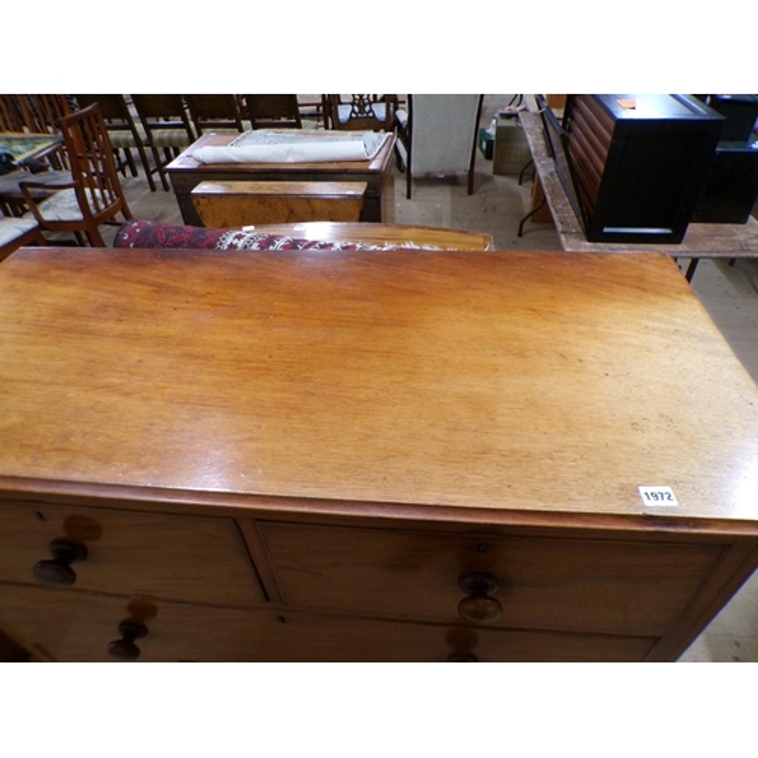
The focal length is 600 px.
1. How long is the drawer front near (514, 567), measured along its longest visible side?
It's 0.450 metres long.
